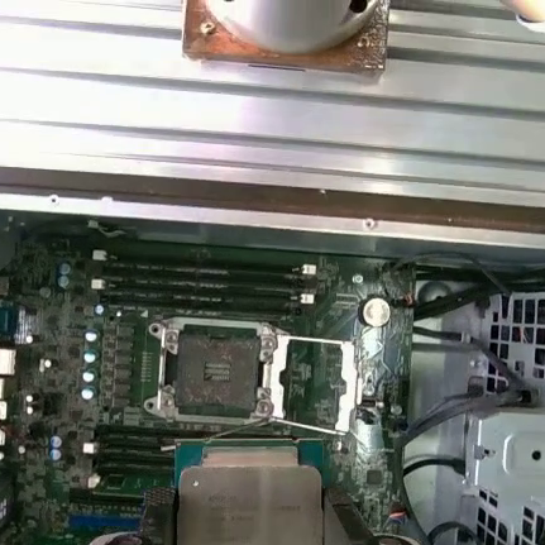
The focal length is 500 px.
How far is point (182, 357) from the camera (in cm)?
36.4
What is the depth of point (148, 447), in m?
0.362
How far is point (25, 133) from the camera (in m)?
0.386
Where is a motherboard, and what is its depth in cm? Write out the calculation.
Position in the image: (152, 347)
Opposite edges: (4, 388), (404, 415)
Apparent span = sqrt((404 - 4)^2 + (415 - 388)^2) = 401 px
Real span ≈ 28.8 cm
Depth = focal length * real span / apparent span = 500 * 28.8 / 401 = 35.9 cm
